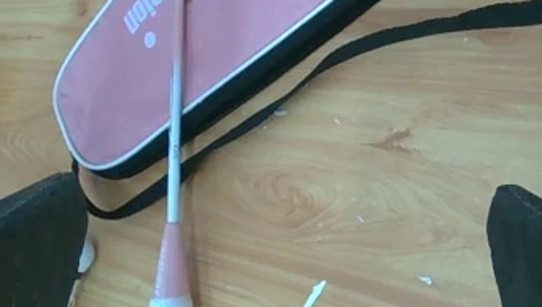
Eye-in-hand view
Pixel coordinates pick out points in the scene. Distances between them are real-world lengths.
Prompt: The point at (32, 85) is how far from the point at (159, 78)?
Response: 157mm

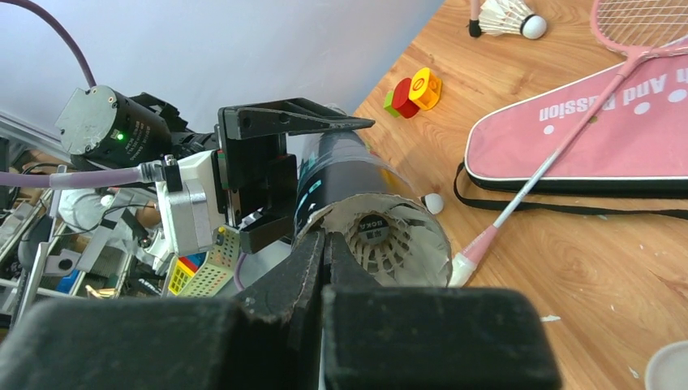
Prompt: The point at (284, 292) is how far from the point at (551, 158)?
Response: 350mm

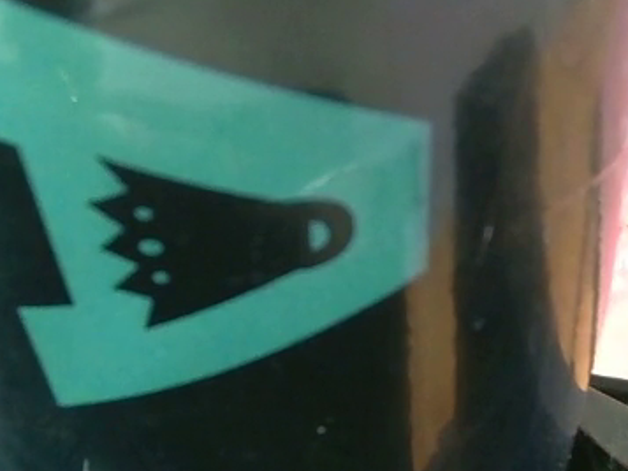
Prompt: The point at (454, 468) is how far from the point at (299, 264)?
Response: 26mm

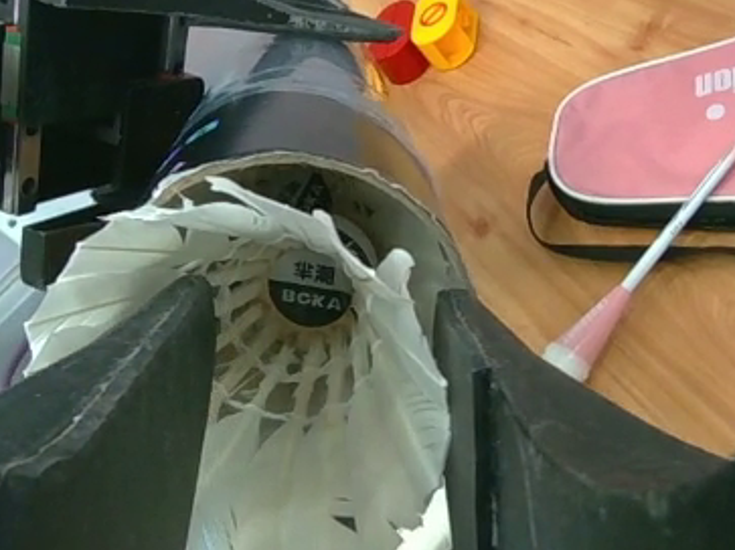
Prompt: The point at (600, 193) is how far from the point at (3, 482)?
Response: 455mm

